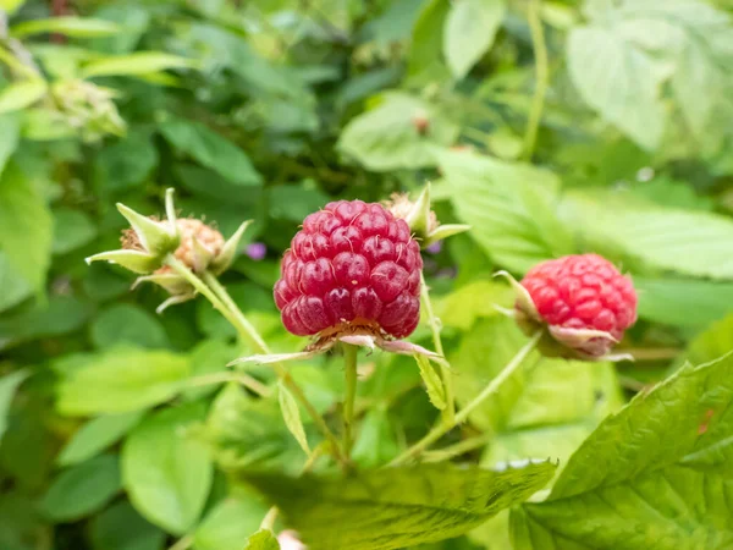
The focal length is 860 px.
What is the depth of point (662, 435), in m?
0.10
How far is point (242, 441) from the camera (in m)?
0.15
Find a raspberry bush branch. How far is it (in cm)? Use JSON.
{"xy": [440, 351], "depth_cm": 11.2}
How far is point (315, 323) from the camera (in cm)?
9.9
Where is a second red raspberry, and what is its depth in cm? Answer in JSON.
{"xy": [351, 273], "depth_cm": 10.0}
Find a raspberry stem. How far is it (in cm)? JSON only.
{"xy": [251, 337], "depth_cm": 11.1}
